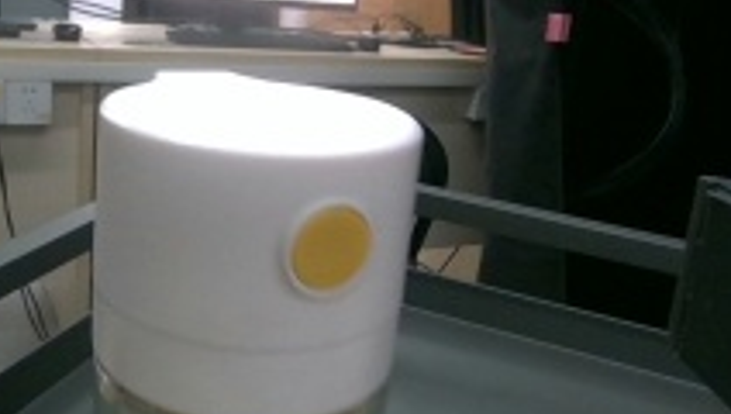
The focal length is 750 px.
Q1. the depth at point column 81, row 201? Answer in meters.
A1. 1.49

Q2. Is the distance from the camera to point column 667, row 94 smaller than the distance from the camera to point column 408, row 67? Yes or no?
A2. yes

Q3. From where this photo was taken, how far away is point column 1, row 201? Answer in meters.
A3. 1.40

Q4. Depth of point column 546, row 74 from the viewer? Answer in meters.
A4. 1.56

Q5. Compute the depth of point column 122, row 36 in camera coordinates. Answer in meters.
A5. 1.63

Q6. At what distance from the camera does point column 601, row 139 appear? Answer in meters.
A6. 1.61

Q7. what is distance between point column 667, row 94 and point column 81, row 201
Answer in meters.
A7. 1.16

